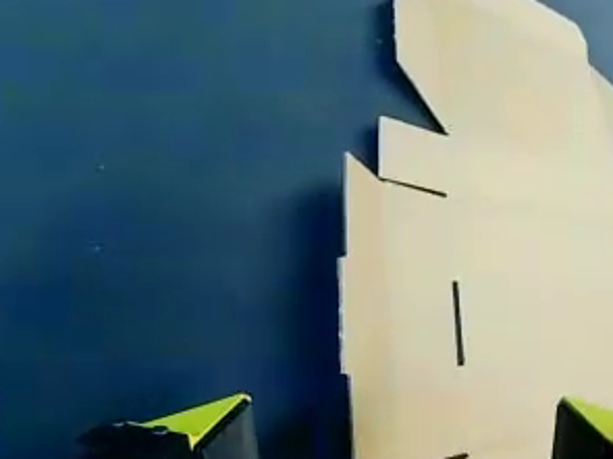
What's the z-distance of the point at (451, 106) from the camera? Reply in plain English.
The camera is separated from the point at (451, 106) by 252 millimetres.
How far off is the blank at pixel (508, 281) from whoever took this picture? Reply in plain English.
From the viewpoint of this photo, the blank at pixel (508, 281) is 225 millimetres away.
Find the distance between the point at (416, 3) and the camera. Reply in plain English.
The estimated depth of the point at (416, 3) from the camera is 275 millimetres.
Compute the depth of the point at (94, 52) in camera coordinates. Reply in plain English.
The distance between the lens and the point at (94, 52) is 199 millimetres.
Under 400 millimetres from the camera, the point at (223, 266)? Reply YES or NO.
YES
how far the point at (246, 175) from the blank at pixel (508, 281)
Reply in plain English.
A straight line from the point at (246, 175) to the blank at pixel (508, 281) would be 152 millimetres long.
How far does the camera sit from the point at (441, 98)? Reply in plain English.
The point at (441, 98) is at a depth of 251 millimetres.
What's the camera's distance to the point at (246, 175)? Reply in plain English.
The camera's distance to the point at (246, 175) comes out to 203 millimetres.
